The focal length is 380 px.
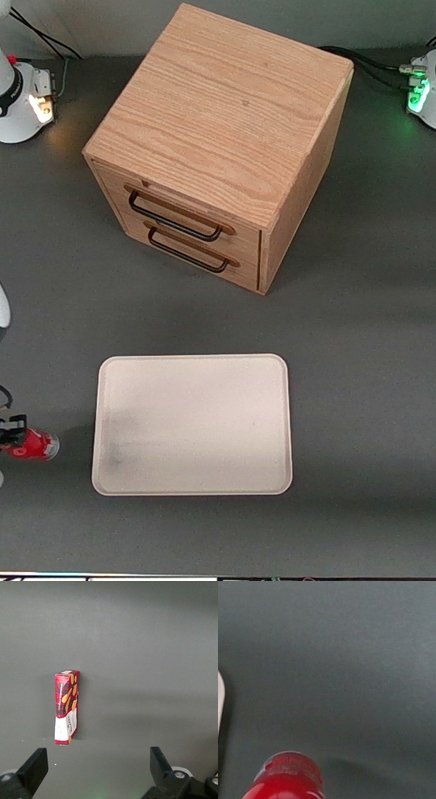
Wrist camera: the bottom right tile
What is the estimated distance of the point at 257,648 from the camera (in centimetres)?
37.0

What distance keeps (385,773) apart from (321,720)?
0.08 metres

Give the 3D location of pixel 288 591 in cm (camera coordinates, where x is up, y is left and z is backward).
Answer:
(9.4, 3.7, -37.3)

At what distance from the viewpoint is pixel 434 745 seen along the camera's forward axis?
37.7cm

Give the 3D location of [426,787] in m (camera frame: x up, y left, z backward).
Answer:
(-0.096, -0.097, -0.375)

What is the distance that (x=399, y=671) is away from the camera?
37.7cm

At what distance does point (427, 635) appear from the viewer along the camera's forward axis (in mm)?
380

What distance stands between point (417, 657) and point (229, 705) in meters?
0.19

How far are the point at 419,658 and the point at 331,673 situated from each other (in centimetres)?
8.6

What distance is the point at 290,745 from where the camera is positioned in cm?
36.9

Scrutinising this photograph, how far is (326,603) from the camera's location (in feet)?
1.23

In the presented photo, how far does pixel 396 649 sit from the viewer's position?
0.38 metres

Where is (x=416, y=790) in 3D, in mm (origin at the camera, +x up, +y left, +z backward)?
(-99, -87, -375)

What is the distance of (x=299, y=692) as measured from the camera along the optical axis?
0.37 m

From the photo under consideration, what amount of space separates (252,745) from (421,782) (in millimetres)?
169

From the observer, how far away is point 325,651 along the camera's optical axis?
1.225 feet

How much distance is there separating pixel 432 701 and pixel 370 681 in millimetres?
63

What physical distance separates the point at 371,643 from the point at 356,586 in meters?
0.06
